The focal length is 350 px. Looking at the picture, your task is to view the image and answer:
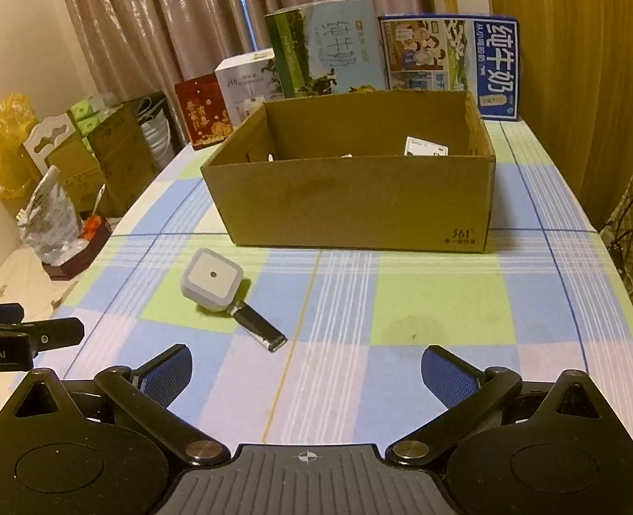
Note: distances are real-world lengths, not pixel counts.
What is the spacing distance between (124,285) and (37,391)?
1.520 ft

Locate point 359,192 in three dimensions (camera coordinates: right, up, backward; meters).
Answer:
(0.046, 0.069, -0.372)

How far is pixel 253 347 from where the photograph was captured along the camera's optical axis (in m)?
0.354

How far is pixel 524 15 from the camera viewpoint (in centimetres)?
53.1

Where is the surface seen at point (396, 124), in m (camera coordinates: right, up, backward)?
(0.125, 0.206, -0.512)

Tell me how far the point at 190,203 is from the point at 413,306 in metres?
0.436

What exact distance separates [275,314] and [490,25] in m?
0.639

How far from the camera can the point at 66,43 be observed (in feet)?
4.539

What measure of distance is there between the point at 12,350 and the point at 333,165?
0.322 m

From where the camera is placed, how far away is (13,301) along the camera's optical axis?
981 mm

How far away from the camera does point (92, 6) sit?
4.183 ft

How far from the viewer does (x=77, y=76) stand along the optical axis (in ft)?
5.063

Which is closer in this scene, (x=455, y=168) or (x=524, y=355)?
(x=524, y=355)

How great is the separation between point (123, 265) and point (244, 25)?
1336mm

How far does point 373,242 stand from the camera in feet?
1.378

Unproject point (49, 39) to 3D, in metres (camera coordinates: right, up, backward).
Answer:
(-1.489, 1.242, -1.257)

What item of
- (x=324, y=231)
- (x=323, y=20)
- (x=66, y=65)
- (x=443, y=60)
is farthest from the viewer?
(x=66, y=65)

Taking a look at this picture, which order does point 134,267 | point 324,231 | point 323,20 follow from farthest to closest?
point 323,20
point 134,267
point 324,231

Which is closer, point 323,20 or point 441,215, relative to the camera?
point 441,215

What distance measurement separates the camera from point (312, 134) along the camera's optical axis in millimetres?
562

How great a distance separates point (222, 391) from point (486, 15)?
0.738 metres

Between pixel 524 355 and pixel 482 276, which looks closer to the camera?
pixel 524 355

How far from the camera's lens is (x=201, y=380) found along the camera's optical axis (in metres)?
0.332
